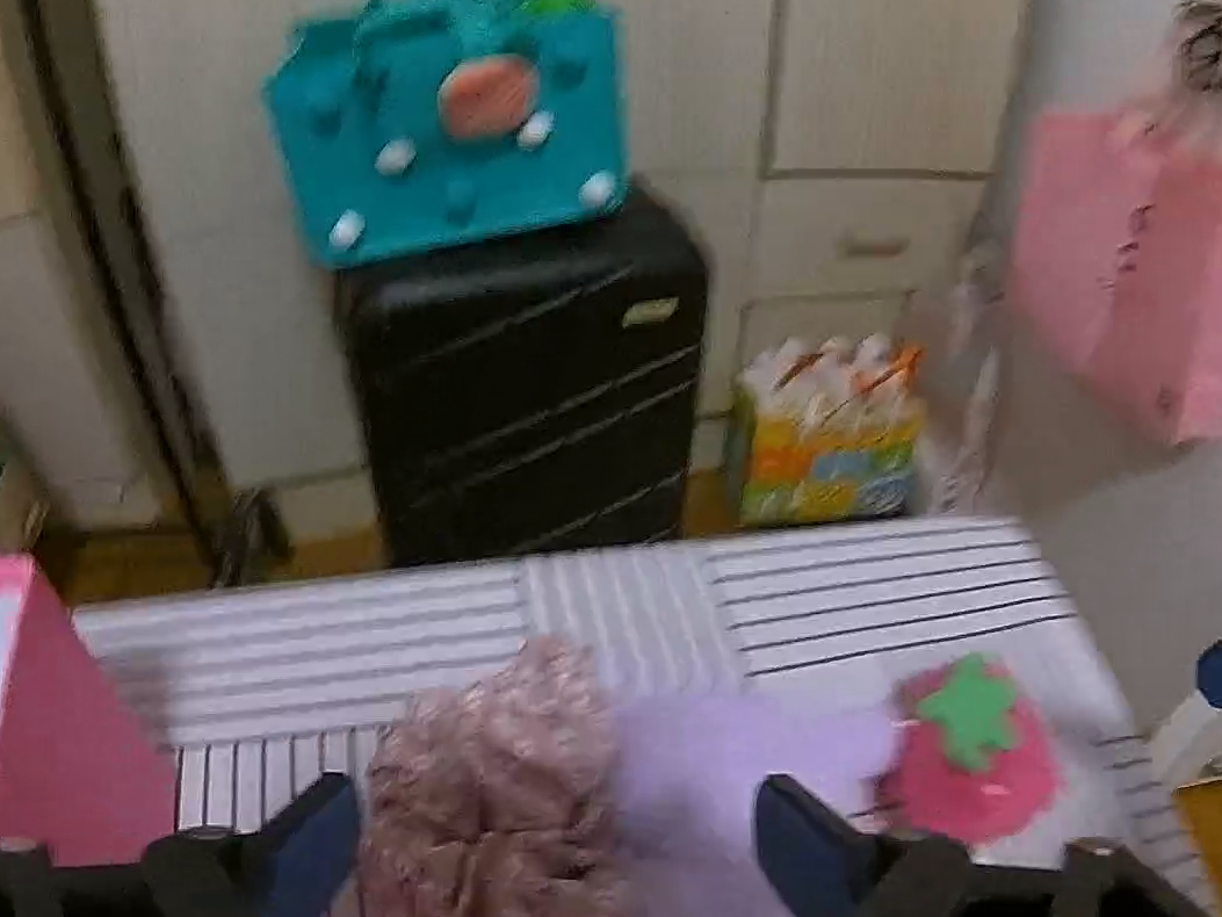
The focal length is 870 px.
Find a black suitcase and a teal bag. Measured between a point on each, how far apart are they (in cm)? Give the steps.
Black suitcase: at (523, 376), depth ≈ 79.7 cm
Teal bag: at (439, 114), depth ≈ 63.8 cm
Gap in the image plane ≈ 20.5 cm
Depth gap = 79.7 - 63.8 = 15.9 cm
Distance = √(gap in the image plane² + depth gap²) = √(20.5² + 15.9²) = 25.9 cm
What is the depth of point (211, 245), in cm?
84.4
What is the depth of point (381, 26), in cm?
60.8
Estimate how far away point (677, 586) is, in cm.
32.3
